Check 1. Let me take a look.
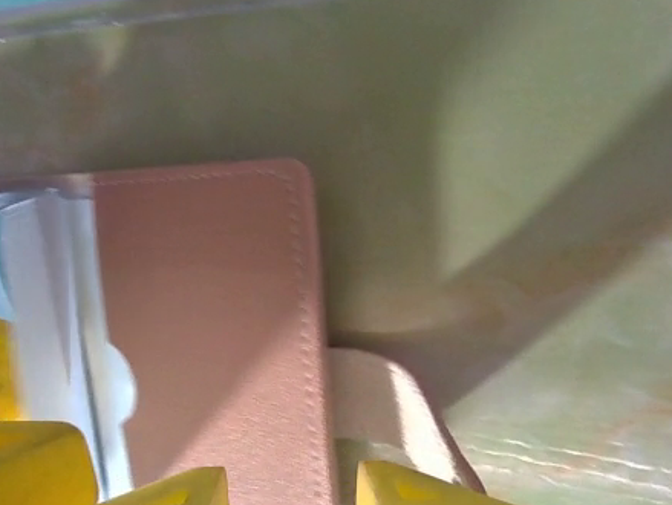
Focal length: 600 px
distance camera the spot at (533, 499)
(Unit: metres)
Roughly 0.123 m.
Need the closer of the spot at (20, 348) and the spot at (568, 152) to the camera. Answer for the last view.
The spot at (568, 152).
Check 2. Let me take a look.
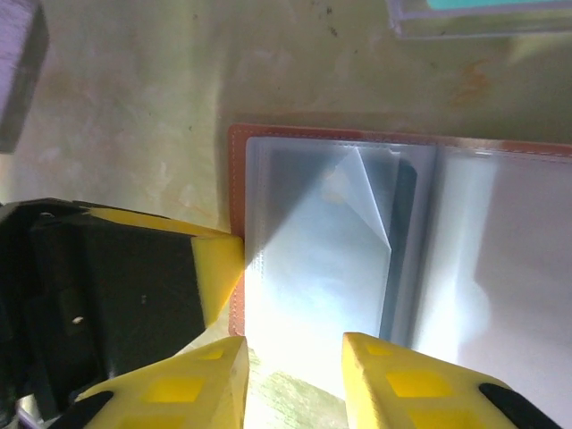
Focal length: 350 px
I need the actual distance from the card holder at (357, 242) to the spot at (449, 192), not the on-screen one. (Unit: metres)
Roughly 0.033 m.
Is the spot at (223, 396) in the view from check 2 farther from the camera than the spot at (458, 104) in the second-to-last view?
No.
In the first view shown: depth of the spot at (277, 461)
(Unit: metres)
Roughly 0.133 m.
